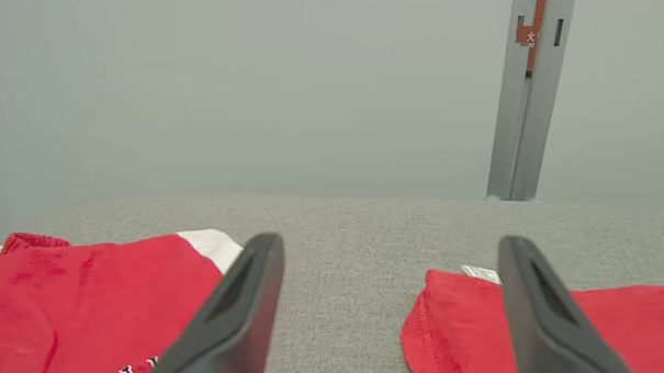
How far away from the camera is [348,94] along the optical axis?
75.1 cm

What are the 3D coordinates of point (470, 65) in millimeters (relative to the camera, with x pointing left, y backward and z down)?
(-187, -724, -164)

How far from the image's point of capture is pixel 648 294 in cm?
32.4

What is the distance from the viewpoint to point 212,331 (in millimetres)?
81

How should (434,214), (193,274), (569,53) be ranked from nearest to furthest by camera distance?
(193,274) → (434,214) → (569,53)

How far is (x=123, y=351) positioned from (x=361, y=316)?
0.133m

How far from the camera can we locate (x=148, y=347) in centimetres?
26.4

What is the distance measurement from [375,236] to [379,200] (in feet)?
0.238

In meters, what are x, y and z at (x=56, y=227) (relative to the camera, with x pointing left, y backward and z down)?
(0.233, -0.463, 0.035)

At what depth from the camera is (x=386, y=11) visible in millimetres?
704

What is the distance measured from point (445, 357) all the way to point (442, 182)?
536 mm

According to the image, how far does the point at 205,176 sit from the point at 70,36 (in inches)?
10.00

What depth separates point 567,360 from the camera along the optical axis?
74mm

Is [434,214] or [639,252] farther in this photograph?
[434,214]

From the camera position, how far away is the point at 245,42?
0.732 m

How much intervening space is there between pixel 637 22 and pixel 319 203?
513 millimetres

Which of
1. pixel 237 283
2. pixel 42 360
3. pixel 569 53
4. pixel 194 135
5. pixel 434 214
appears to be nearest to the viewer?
pixel 237 283

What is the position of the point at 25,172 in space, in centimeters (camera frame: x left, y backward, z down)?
(46.1, -83.1, -2.0)

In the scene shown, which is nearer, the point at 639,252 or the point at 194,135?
the point at 639,252

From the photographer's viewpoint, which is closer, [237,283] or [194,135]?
[237,283]

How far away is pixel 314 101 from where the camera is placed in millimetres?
758

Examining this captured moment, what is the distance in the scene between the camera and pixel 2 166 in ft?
2.719

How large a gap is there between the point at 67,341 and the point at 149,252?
0.073 m
